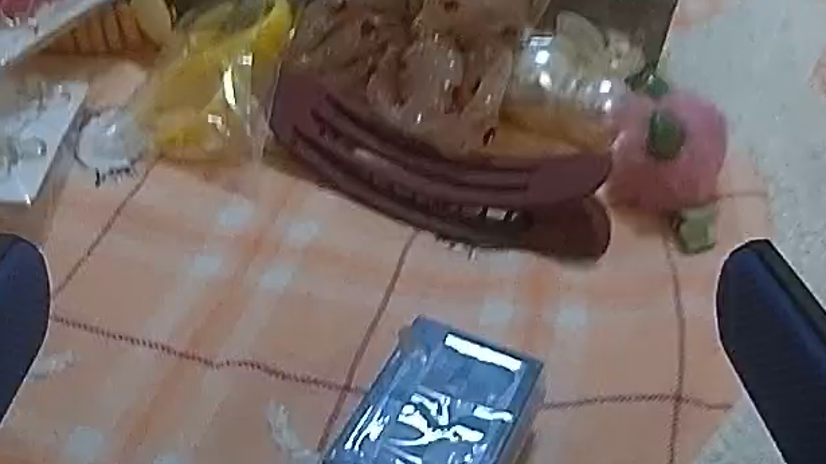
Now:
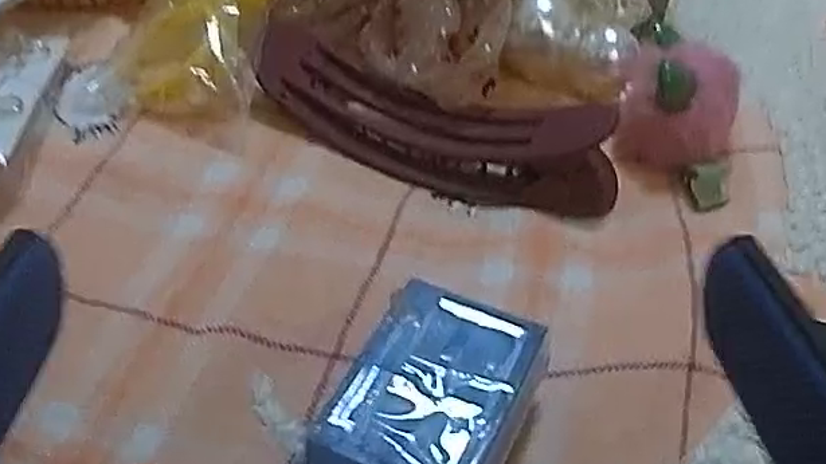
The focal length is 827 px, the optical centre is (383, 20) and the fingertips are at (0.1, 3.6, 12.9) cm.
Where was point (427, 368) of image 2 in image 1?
[434, 398]
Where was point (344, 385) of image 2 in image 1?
[356, 415]
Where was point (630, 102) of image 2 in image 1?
[623, 150]
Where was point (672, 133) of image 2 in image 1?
[662, 180]
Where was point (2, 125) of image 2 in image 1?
[26, 167]
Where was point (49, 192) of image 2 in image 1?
[72, 232]
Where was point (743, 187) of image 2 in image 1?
[729, 230]
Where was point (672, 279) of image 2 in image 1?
[661, 318]
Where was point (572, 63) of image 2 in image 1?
[568, 113]
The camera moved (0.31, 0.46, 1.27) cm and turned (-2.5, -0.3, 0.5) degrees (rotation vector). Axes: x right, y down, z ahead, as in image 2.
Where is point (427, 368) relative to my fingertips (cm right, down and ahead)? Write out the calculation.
In image 1: (434, 398)
Lens distortion: too large to triangulate
Estimated depth ≈ 13.4 cm
Right of the camera ≈ 0.8 cm
Down from the camera ≈ 6.0 cm
Offset = (right, down, depth) − fingertips = (0.8, 6.0, 13.4) − (0.1, 3.6, 12.9) = (0.7, 2.4, 0.5) cm
Would the fingertips close on that exact spot? no
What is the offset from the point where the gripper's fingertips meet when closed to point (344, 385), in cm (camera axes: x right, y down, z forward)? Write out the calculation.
In image 1: (356, 415)
Lens distortion: large, but it has little effect on this depth
Without the rotation = (356, 415) rotated by (2.5, 0.3, -0.5) degrees = (364, 372)
Parallax in x = 364 − 344 = 20 px
Pixels from centre = 364 − 383 = -19 px
Depth = (focal length × move right − pixels from centre × move ahead) ÷ parallax = (827 × 0.31 − (-19) × 1.27) ÷ 20 = (256.37 − (-24.13)) ÷ 20 = 280.5 ÷ 20 = 14.0 cm
Right of the camera ≈ -0.7 cm
Down from the camera ≈ 6.7 cm
Offset = (right, down, depth) − fingertips = (-0.7, 6.7, 14.0) − (0.1, 3.6, 12.9) = (-0.8, 3.1, 1.1) cm
Would the fingertips close on that exact spot? no
